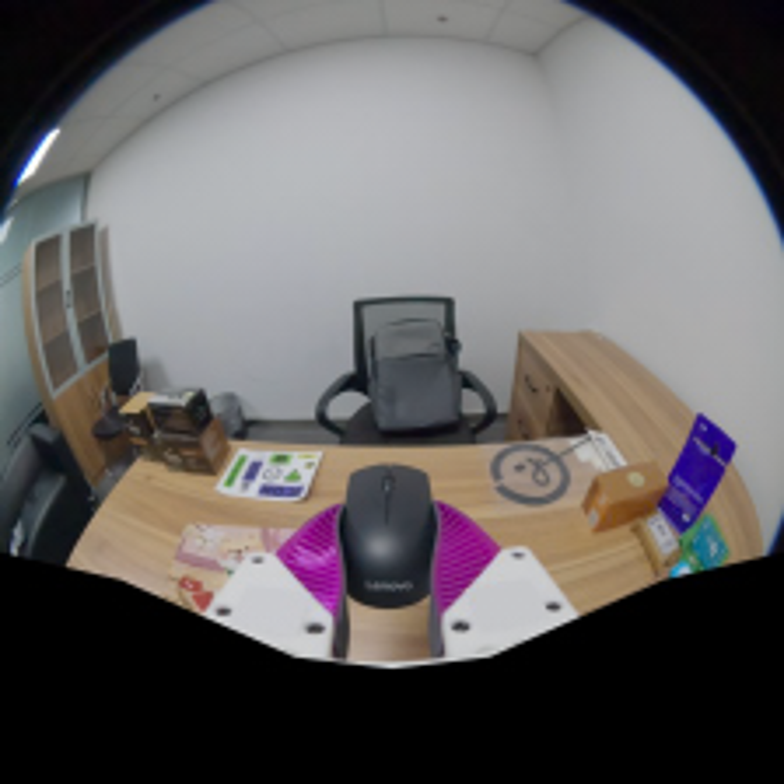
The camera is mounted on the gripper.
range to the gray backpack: 1116mm.
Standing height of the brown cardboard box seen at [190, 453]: 93mm.
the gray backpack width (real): 312mm.
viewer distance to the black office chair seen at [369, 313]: 1244mm.
